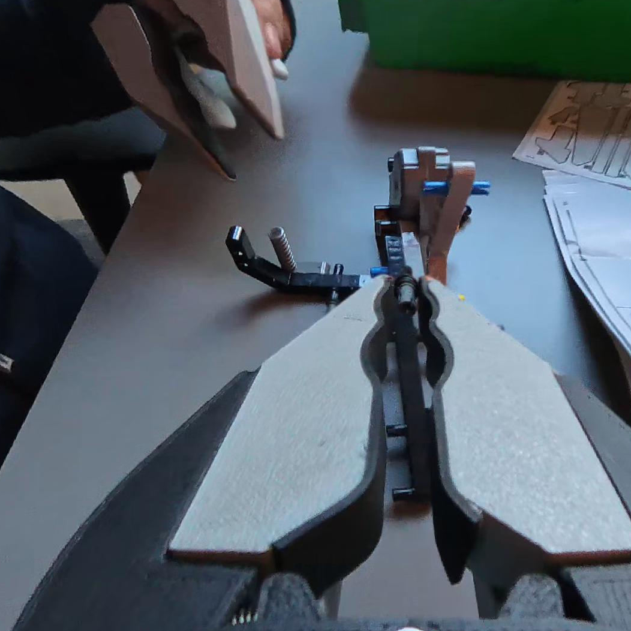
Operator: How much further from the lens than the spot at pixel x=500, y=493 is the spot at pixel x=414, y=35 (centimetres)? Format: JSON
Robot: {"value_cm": 26.6}
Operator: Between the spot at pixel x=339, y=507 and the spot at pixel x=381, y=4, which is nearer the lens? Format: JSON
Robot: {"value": "spot at pixel x=339, y=507"}
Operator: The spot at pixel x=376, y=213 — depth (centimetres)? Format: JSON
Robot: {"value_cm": 26.6}
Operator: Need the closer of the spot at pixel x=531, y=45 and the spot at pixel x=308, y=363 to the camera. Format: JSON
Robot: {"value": "spot at pixel x=308, y=363"}
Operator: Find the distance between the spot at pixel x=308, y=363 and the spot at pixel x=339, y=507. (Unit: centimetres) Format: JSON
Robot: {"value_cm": 3.6}
